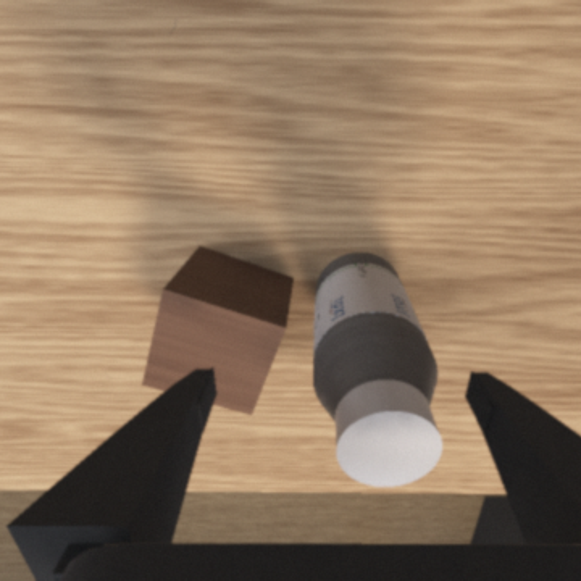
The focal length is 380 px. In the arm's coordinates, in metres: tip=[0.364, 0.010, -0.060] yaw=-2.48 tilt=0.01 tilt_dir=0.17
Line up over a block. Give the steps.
Block: at (220, 326)
Spot straight below the gripper: (340, 354)
Offset right in the picture ≈ -0.047 m
Offset up in the picture ≈ 0.005 m
Picture right, in the arm's axes = (cos(yaw), sin(yaw)) = (cos(-2.48), sin(-2.48)) = (-0.789, -0.614)
Picture up, in the arm's axes = (-sin(yaw), cos(yaw)) = (0.614, -0.789)
Move = offset right · picture right + offset up · picture up = -0.047 · (-0.789, -0.614) + 0.005 · (0.614, -0.789) = (0.040, 0.025) m
Target = tip + move = (0.364, 0.010) + (0.040, 0.025) = (0.404, 0.035) m
Length of the move = √(0.040² + 0.025²) = 0.047 m
Already lined up (within 0.02 m)? 0.047 ≥ 0.02, so no
